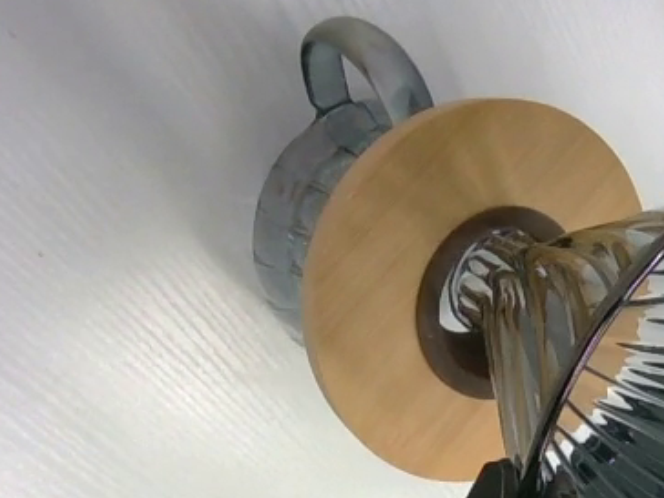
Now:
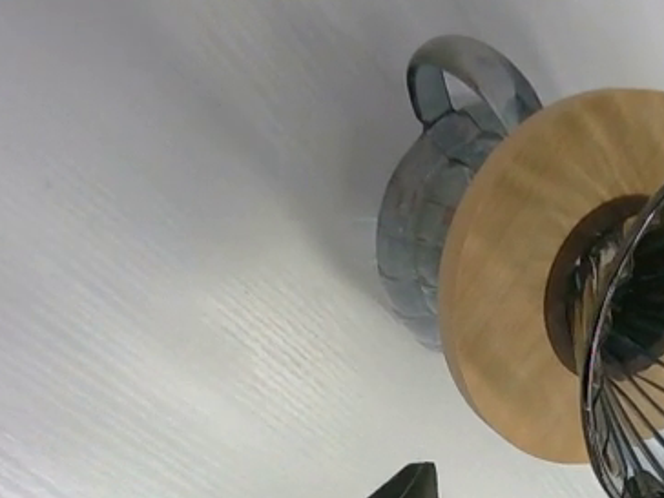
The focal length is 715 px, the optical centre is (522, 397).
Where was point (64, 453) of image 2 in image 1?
out of view
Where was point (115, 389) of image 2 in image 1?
out of view
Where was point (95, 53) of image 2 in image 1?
out of view
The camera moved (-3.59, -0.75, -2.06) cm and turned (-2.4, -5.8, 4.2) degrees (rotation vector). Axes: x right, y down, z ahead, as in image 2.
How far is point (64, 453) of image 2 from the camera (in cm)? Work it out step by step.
Match in image 1: out of view, so can't triangulate
Depth ~ 25.6 cm
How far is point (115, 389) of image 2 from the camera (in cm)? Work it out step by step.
Match in image 1: out of view, so can't triangulate
Depth ~ 25.7 cm
